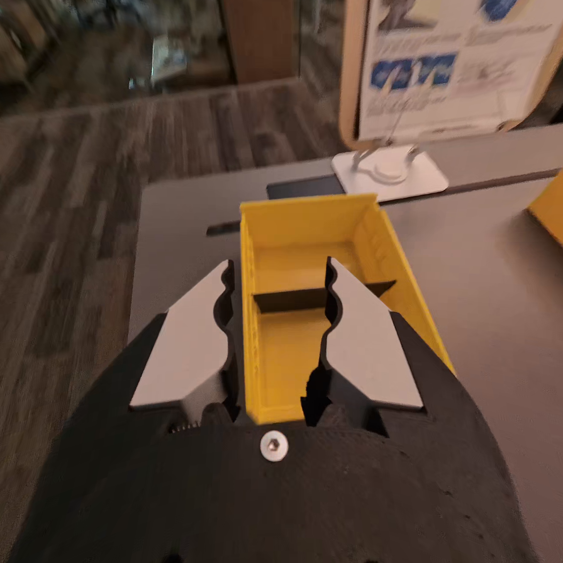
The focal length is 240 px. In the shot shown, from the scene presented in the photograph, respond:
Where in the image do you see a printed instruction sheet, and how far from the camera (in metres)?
[442, 67], 0.331 metres

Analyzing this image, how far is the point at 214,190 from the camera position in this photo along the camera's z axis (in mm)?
523

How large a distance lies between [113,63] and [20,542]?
13.197 ft

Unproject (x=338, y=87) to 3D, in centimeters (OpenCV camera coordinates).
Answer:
(53.1, -181.7, 221.2)

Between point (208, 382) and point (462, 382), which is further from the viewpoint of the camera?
point (462, 382)

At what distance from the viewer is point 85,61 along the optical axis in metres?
2.680

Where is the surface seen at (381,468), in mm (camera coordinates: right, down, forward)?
(20, 37, 47)

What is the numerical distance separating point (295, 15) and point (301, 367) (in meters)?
2.802

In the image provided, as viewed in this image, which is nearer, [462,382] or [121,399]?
[121,399]

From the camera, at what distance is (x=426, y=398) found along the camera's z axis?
2.46 inches

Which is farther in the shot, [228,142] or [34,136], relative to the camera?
[34,136]

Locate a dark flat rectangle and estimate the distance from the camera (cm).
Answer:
(301,188), 52.3 cm

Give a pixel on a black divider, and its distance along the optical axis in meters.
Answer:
[289,300], 0.343 meters

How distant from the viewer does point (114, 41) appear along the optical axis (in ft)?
9.701

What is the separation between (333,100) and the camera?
210.7cm

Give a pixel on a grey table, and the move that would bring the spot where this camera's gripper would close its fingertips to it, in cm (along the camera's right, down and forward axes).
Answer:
(188, 213), offset (-19.2, -12.7, 33.8)

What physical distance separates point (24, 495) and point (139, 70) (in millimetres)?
3507

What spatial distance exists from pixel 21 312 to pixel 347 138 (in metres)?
1.660

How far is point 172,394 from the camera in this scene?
0.210ft

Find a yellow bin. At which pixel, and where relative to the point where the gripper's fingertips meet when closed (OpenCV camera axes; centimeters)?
(304, 219), offset (3.9, -8.8, 23.8)

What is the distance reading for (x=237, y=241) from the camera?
45.3 centimetres

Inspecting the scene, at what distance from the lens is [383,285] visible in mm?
329
